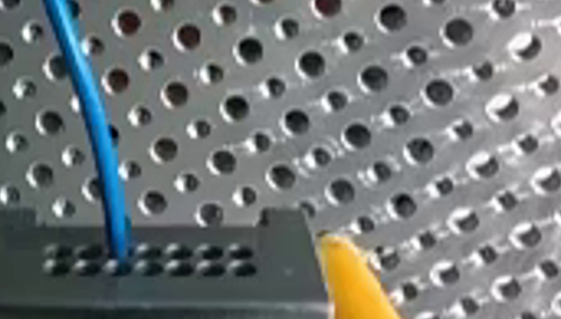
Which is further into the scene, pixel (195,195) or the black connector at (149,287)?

pixel (195,195)

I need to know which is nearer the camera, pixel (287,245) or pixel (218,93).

pixel (287,245)

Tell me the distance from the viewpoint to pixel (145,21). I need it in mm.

313

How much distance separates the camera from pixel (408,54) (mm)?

320

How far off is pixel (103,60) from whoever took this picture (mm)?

319

